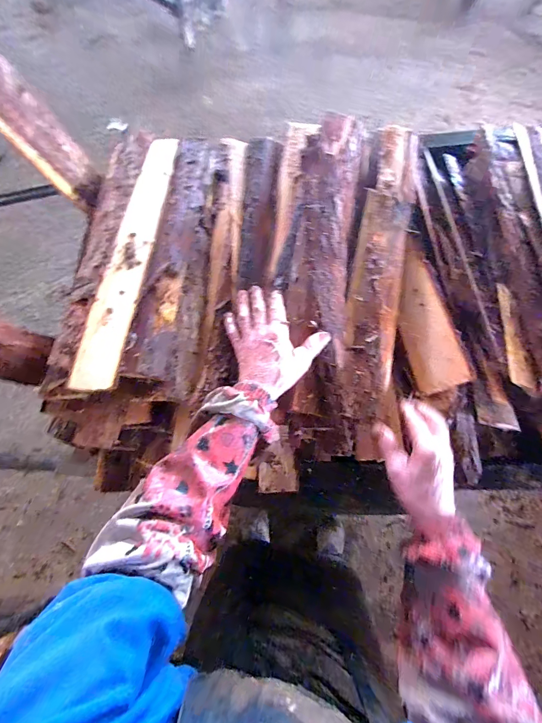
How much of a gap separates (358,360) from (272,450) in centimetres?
21.6

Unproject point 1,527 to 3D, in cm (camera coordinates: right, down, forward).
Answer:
(-104.8, 64.6, 130.1)

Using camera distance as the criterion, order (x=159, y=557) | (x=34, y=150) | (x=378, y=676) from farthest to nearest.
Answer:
(x=34, y=150)
(x=378, y=676)
(x=159, y=557)

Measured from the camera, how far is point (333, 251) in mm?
498

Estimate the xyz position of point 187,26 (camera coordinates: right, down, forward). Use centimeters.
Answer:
(-48.8, -194.9, 194.8)

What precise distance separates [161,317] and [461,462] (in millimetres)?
479

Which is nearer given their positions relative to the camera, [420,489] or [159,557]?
[159,557]

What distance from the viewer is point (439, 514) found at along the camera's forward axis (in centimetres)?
36.5

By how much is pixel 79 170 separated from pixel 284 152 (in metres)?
0.367

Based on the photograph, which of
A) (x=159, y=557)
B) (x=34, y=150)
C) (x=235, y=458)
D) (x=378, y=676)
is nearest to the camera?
(x=159, y=557)

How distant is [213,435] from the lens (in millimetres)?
370

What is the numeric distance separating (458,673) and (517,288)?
1.609 feet

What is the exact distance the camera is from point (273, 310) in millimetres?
468

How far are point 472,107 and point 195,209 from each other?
210.3 cm

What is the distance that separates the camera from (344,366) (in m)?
0.471

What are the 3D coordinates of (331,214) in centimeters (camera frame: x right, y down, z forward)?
(9.1, -22.3, 50.5)

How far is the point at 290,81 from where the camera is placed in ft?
6.653

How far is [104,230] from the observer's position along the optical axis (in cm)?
54.2

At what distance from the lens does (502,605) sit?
137.6 centimetres

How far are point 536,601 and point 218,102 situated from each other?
2992 millimetres

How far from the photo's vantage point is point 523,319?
498 mm

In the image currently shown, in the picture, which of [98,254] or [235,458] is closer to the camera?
[235,458]

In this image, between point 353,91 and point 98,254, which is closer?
point 98,254
